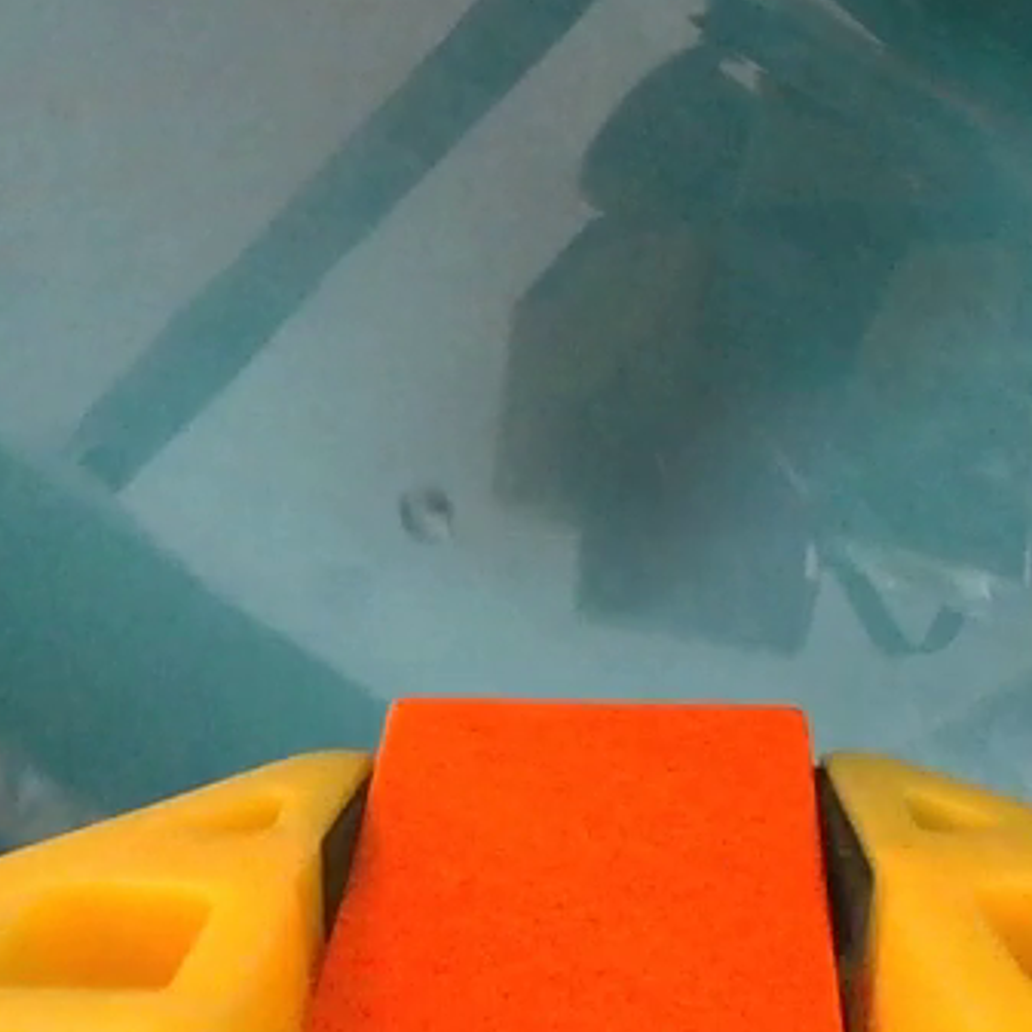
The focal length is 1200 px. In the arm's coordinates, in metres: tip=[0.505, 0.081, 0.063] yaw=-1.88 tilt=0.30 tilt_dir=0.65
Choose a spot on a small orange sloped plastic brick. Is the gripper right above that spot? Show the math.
Small orange sloped plastic brick: pixel (586, 911)
Where the gripper would land: (599, 807)
Gap right in the image ≈ 0.004 m
Gap up in the image ≈ 0.005 m, after correcting for the viewing angle (in raw pixels, the point is below the landing spot)
Image right, in the arm's axes = (cos(yaw), sin(yaw)) = (cos(-1.88), sin(-1.88)) = (-0.304, -0.953)
Image up, in the arm's axes = (-sin(yaw), cos(yaw)) = (0.953, -0.304)
Move = gap right · image right + gap up · image up = 0.004 · (-0.304, -0.953) + 0.005 · (0.953, -0.304) = (0.004, -0.005) m
Goal = tip + move = (0.505, 0.081) + (0.004, -0.005) = (0.509, 0.076) m
Length of the move = √(0.004² + (-0.005)²) = 0.006 m
Lined up (within 0.02 m)? 0.006 < 0.02, so yes
